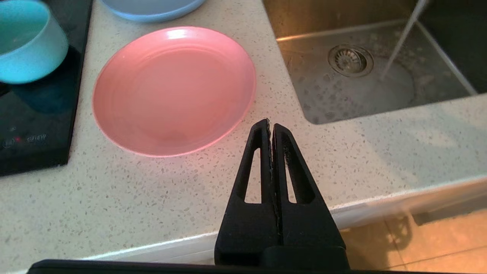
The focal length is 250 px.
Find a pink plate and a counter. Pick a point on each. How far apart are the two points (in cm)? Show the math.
Pink plate: pixel (173, 89), depth: about 34.7 cm
Counter: pixel (152, 198), depth: about 27.4 cm
Offset in the image plane: about 13.6 cm
Depth offset = 34.7 - 27.4 = 7.3 cm
Straight-line distance = sqrt(offset in the image plane^2 + depth offset^2) = sqrt(13.6^2 + 7.3^2) = 15.4 cm
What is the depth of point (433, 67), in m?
0.596
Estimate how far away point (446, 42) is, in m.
0.580
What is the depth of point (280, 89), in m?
0.343
